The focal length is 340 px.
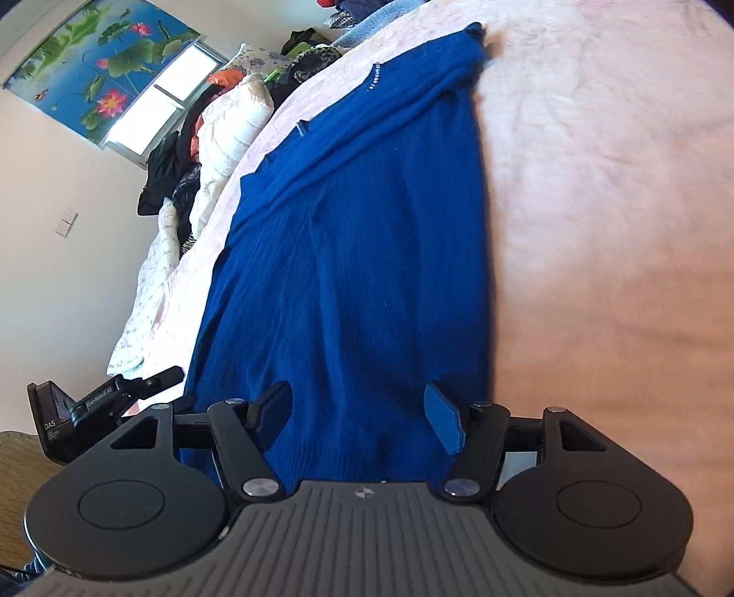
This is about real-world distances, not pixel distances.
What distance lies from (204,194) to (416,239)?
855mm

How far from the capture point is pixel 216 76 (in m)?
0.959

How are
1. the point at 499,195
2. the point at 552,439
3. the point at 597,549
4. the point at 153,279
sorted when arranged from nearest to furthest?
1. the point at 597,549
2. the point at 552,439
3. the point at 499,195
4. the point at 153,279

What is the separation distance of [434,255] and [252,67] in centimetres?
240.8

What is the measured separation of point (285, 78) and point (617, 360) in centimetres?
104.1

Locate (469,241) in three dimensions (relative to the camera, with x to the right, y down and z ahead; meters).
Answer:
(0.058, -0.036, 0.179)

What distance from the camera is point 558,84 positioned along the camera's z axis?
17.9 centimetres

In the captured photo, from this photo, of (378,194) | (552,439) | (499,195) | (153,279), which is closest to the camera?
(552,439)

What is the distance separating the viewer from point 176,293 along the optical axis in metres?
0.660

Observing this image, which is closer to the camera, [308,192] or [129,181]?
[308,192]

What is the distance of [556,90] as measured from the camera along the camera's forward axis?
17.9 cm

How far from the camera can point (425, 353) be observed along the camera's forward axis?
0.171 m

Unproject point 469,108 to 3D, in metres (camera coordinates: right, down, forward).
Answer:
(0.085, -0.160, 0.232)

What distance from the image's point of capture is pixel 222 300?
1.306 feet

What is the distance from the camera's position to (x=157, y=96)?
1.762 metres

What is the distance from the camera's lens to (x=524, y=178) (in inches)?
6.87

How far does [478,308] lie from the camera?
0.520 feet

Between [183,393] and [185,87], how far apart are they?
2.557 metres

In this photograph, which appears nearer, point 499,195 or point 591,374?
point 591,374

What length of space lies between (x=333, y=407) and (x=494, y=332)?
0.338 ft

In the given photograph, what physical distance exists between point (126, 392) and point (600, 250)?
351 millimetres

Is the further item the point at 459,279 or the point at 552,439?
the point at 459,279

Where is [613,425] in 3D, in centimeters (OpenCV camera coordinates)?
(9.4, 4.5, 9.8)
